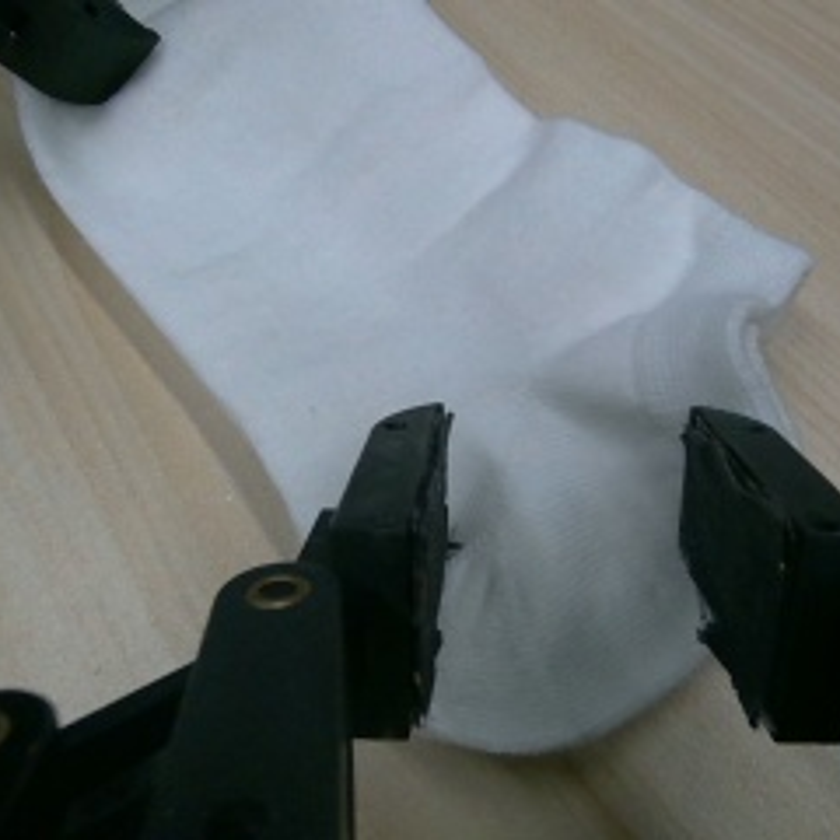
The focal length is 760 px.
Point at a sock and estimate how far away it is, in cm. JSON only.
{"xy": [460, 225], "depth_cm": 13.1}
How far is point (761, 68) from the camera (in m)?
0.166
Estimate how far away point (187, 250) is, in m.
0.133
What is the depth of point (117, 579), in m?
0.116
